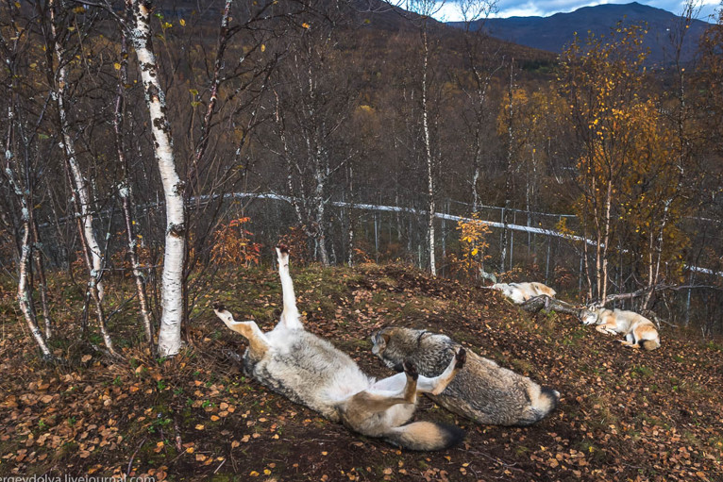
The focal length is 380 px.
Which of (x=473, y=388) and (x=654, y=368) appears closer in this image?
(x=473, y=388)

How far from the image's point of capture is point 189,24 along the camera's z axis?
18.6 feet

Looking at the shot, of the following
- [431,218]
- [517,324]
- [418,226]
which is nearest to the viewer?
[517,324]

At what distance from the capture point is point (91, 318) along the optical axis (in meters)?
5.94

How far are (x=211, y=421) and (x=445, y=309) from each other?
519cm

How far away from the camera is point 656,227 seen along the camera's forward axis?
16318 mm

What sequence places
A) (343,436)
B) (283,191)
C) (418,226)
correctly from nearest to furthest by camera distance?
1. (343,436)
2. (283,191)
3. (418,226)

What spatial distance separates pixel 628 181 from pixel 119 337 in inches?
747

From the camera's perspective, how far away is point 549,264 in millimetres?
29327

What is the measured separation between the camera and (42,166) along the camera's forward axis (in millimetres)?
4584

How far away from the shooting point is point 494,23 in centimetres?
1821

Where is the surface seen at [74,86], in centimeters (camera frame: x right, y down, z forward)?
(-338, -182, 447)

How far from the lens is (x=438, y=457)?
400 cm

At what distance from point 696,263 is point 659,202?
19.6ft

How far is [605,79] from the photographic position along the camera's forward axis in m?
13.3

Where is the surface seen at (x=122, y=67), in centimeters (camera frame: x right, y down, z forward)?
(-268, -194, 426)

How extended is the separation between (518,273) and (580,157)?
14.7m

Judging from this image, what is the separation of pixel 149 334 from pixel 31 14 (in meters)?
4.51

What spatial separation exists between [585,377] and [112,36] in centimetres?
960

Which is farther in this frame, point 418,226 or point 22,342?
point 418,226

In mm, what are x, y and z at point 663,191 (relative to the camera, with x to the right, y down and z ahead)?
(12412, -2060, 15692)

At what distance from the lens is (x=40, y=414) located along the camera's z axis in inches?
151

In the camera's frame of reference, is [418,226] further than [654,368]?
Yes
